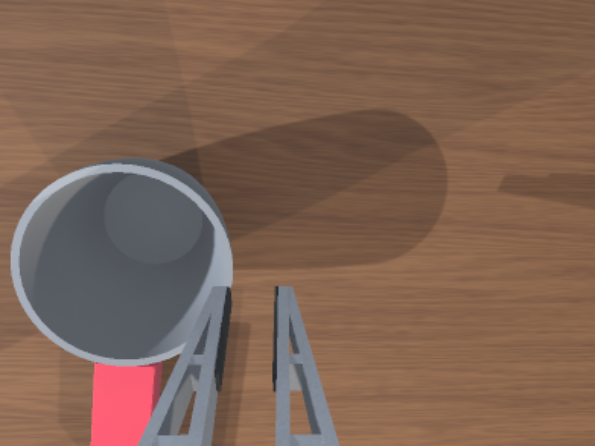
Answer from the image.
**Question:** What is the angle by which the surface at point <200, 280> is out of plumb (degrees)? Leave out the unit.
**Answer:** 11

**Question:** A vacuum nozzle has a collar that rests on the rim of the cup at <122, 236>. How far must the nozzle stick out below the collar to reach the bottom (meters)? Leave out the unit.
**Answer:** 0.066

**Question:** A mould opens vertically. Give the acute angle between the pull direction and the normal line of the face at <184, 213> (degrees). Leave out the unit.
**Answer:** 0

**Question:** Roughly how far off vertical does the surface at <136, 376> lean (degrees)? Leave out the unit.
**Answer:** 90

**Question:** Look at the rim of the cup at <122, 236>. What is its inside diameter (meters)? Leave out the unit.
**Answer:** 0.066

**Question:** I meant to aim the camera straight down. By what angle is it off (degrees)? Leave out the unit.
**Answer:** 18

